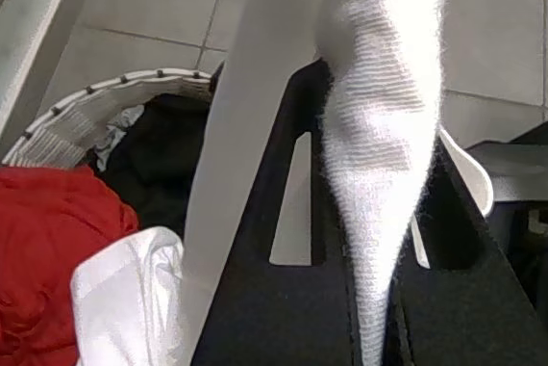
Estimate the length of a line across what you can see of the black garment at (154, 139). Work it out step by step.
Physical size ≈ 13.5 cm
Edges: (138, 219), (164, 94)
Size in pixels = sqrt((164 - 138)^2 + (219 - 94)^2) = 128 px
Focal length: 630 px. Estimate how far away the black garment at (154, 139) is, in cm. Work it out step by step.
Distance = focal length * physical size / size in pixels = 630 * 13.5 / 128 = 66.4 cm
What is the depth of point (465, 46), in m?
1.140
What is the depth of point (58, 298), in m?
0.585
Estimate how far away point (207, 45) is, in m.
1.062
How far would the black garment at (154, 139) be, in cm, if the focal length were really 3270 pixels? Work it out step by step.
Distance = focal length * physical size / size in pixels = 3270 * 13.5 / 128 = 344.9 cm
